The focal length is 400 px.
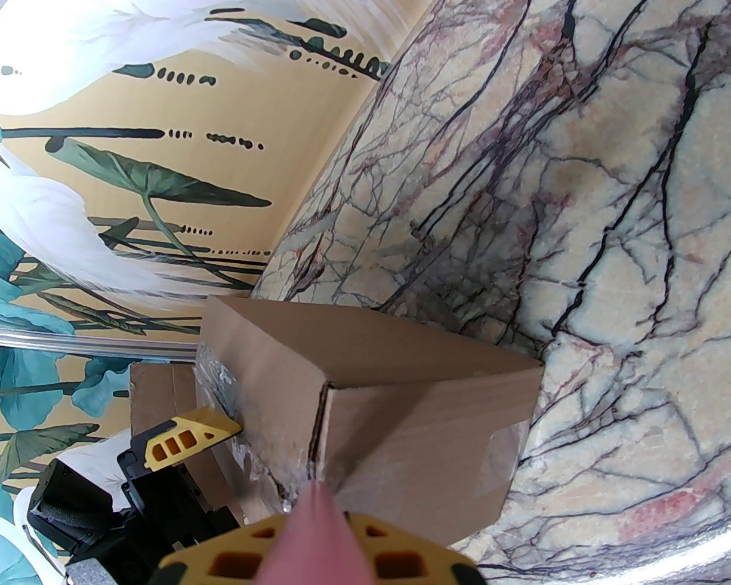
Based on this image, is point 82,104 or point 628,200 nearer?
point 628,200

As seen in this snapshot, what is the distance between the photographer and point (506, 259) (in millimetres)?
283

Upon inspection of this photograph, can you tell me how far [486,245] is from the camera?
300mm

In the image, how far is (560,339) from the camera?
239 mm

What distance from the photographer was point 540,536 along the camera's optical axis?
21.9cm

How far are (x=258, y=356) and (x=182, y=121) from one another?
37.7 centimetres

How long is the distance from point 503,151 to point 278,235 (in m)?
0.467

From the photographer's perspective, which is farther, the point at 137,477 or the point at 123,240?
the point at 123,240

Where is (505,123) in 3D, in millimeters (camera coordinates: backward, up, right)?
(-283, 132, 115)

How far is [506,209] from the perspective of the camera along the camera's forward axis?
0.285 metres

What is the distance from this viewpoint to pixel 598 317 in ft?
0.709

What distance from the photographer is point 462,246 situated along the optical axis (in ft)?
1.054

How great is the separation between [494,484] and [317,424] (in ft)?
0.501

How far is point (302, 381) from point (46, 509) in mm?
248

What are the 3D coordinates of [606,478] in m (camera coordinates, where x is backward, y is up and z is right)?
(-0.191, -0.113, 0.155)

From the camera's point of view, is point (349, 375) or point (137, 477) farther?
point (137, 477)

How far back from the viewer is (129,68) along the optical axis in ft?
1.124
